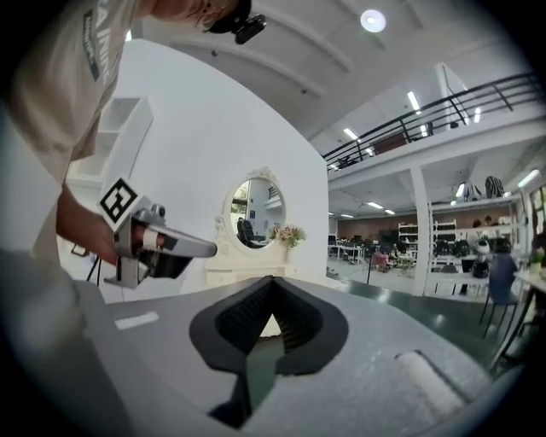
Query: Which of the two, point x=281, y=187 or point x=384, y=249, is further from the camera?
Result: point x=384, y=249
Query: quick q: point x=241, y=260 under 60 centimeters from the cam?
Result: No.
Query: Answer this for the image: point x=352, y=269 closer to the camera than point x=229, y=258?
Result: No.
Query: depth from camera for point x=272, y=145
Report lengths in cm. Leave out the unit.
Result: 113.0
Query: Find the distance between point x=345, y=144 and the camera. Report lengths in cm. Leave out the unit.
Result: 307.2
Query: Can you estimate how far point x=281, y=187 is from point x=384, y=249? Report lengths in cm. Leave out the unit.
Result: 490.3
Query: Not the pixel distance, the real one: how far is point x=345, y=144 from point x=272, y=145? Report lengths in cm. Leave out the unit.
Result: 311.7
